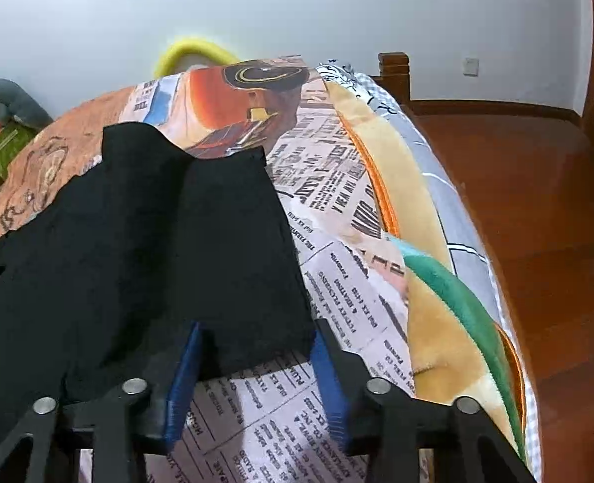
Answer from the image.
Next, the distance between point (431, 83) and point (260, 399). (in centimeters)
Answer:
152.8
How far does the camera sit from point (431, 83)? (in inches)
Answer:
48.1
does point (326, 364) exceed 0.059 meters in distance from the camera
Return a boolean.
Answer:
True
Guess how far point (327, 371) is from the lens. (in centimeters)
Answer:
8.9
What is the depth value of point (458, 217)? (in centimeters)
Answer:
26.9
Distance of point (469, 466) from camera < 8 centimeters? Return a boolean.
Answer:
True
